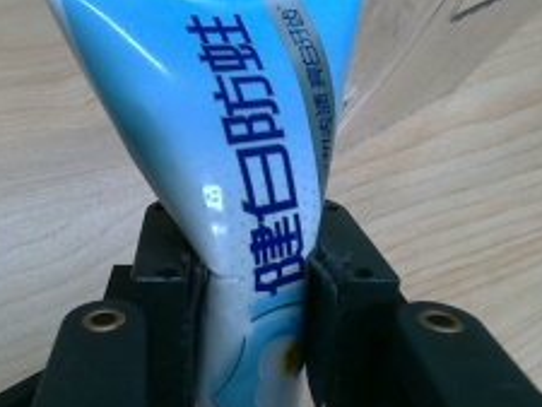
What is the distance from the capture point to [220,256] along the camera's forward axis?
8.2 centimetres

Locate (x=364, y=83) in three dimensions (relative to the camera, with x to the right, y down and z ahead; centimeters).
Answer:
(3.1, -4.1, 18.3)

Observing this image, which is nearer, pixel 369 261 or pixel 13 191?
pixel 369 261

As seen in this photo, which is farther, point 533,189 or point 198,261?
point 533,189

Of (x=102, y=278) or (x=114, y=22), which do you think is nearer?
(x=114, y=22)

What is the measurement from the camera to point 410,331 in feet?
0.24

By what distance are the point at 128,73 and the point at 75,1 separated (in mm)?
13

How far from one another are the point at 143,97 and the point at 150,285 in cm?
2.8

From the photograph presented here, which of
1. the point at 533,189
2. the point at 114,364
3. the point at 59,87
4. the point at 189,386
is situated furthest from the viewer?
the point at 533,189

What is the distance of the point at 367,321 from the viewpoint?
0.08 meters

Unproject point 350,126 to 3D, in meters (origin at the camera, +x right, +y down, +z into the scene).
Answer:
(0.030, -0.031, 0.215)

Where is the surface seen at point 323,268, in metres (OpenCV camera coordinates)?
(0.008, 0.010, 0.085)

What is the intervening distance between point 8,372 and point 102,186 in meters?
0.08

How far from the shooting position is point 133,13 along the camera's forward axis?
0.08 metres

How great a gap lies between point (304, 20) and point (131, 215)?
0.422 feet

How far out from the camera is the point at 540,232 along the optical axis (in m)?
0.24

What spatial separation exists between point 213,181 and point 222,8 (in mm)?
28

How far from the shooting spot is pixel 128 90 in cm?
7.8

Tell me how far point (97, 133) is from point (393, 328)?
165 mm

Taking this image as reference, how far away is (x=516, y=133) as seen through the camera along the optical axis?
0.856 ft

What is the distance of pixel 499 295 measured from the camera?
0.738 feet

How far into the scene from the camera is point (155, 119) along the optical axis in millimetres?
78

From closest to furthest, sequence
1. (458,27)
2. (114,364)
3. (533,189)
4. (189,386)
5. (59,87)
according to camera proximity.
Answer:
(114,364) < (189,386) < (458,27) < (59,87) < (533,189)
